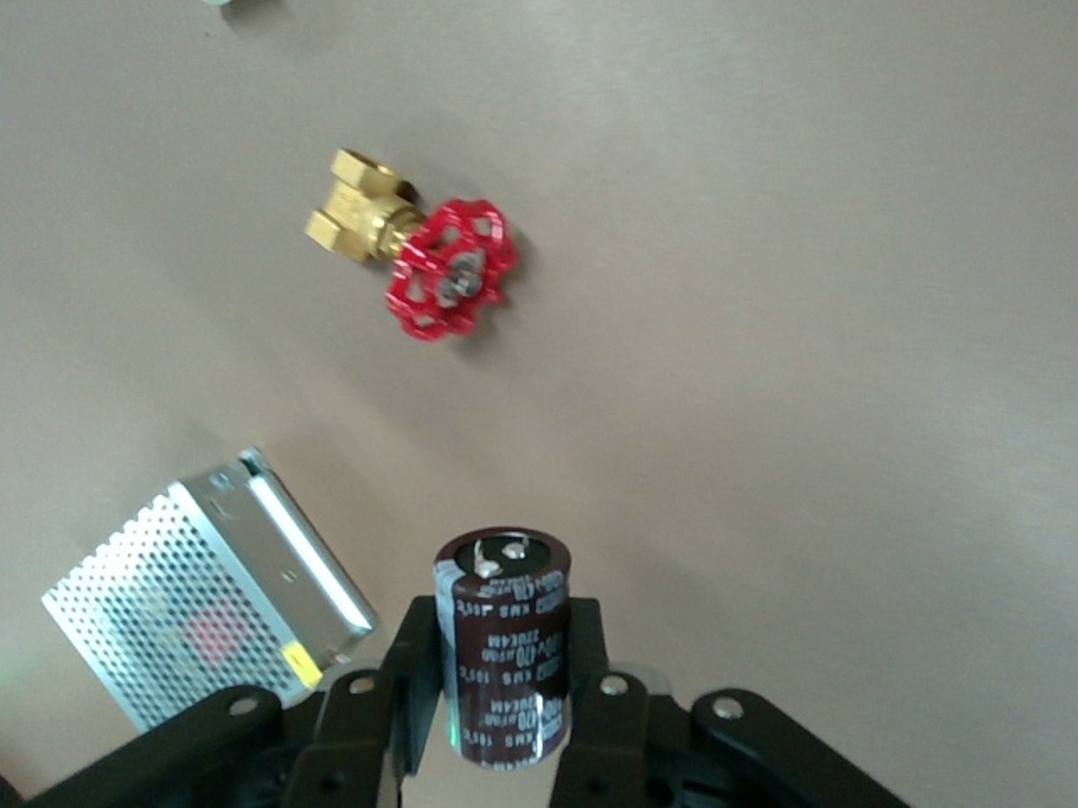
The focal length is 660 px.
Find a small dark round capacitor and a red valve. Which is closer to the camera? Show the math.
Small dark round capacitor: pixel (499, 576), depth: about 13.8 cm
Red valve: pixel (455, 260), depth: about 20.7 cm
Compare the depths: 13.8 < 20.7
Answer: small dark round capacitor
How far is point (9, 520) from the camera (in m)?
0.342
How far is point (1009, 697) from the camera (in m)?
0.232
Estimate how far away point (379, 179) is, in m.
0.229
